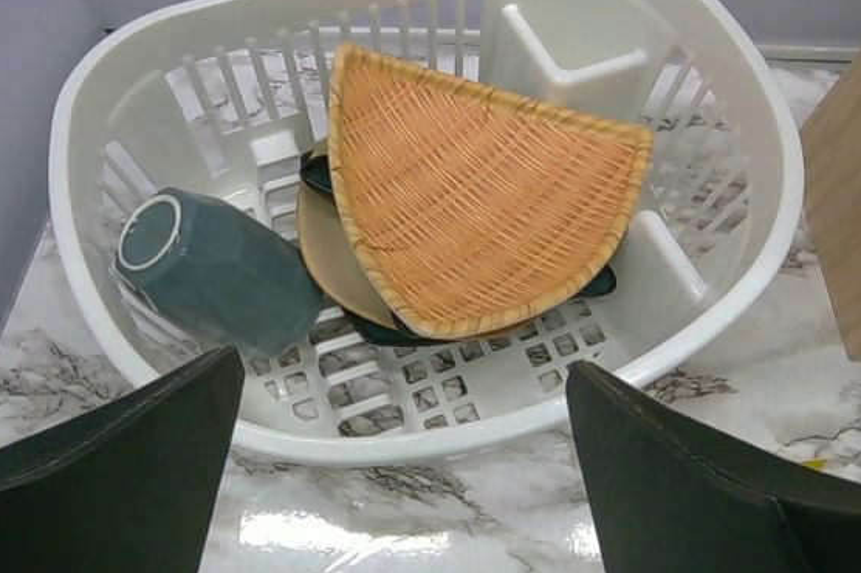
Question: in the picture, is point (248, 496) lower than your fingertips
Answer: yes

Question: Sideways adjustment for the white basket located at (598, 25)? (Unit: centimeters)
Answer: 13.7 to the right

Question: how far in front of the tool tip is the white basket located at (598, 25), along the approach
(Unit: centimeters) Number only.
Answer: 36.0

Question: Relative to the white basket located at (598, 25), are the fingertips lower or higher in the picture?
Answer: lower

